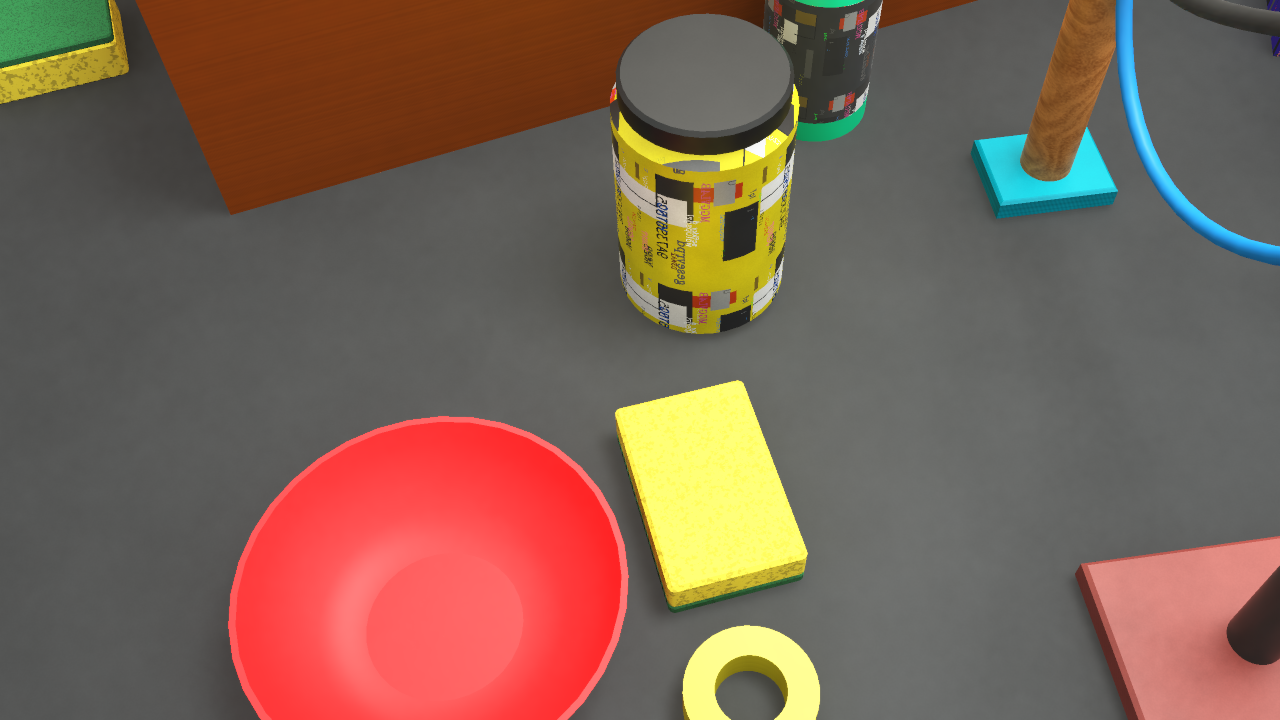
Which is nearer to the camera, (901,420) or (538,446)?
(538,446)

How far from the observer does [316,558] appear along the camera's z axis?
1.929ft

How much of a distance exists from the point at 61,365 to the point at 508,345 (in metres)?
0.242

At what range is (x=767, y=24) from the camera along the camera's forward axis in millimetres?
716

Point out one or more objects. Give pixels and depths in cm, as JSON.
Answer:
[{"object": "sponge", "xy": [709, 496], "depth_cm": 59.4}, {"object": "bowl", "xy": [430, 581], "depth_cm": 59.7}]

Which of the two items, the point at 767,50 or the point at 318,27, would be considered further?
the point at 318,27

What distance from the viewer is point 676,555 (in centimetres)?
57.7

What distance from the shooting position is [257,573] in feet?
1.846

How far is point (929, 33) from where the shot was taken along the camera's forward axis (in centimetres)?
81.2

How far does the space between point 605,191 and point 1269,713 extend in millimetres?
434

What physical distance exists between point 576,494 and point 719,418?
84 millimetres

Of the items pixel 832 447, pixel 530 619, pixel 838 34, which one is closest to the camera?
pixel 530 619

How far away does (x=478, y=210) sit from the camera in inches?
28.96

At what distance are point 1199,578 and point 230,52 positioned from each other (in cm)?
54.2

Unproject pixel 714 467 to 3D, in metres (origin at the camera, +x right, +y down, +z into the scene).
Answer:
(0.036, 0.052, 0.603)

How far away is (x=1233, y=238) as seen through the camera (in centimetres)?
53.0

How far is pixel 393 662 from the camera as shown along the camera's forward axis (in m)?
0.574

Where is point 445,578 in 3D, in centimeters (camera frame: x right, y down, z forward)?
(-9.3, 10.4, 59.7)
